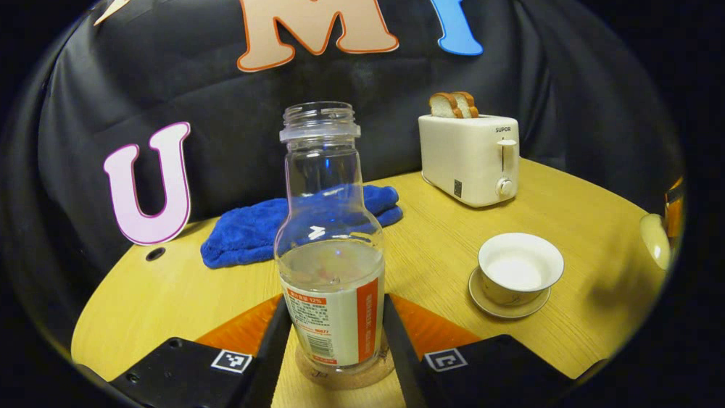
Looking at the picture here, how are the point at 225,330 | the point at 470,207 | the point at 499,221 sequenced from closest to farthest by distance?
1. the point at 225,330
2. the point at 499,221
3. the point at 470,207

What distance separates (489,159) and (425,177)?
19.9 centimetres

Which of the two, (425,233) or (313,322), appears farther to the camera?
(425,233)

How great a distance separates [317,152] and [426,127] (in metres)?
0.391

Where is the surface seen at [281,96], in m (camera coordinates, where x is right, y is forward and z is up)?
(-0.155, 0.394, 0.245)

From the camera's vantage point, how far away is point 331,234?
0.099 metres

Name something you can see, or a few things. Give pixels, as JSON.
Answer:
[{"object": "clear water bottle", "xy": [330, 282]}, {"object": "cork coaster", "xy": [345, 381]}]

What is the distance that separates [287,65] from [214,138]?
227 millimetres

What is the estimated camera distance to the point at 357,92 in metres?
0.439

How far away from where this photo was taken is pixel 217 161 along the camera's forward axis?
0.414 m

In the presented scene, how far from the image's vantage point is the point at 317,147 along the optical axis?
0.095 meters

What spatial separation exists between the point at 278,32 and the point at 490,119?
435 millimetres

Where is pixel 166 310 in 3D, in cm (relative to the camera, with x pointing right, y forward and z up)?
(-24.9, 18.9, -16.3)

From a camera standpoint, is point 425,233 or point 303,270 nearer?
point 303,270

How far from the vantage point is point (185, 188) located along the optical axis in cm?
36.9

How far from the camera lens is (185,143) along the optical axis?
0.366 meters

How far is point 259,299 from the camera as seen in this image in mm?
228

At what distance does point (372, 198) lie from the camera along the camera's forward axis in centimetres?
33.9
